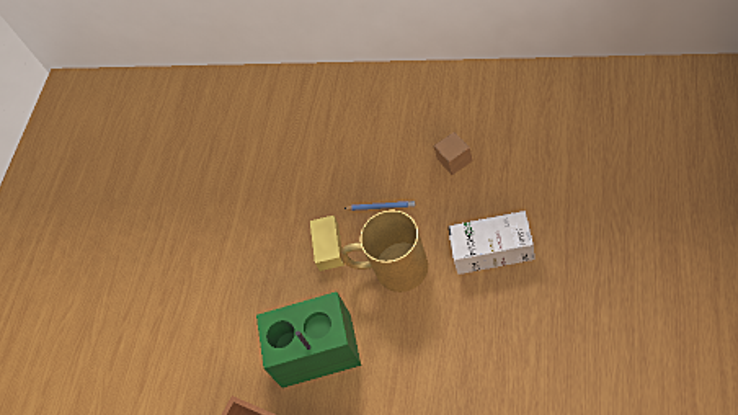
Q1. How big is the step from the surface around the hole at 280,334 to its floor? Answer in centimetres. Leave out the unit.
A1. 4

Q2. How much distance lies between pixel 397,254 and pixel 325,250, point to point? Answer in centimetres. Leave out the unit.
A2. 9

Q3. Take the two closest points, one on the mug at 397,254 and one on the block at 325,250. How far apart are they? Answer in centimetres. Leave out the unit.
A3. 2

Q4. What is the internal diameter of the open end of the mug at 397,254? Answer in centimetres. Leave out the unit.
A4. 7

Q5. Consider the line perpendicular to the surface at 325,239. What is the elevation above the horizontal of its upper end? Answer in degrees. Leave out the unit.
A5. 90

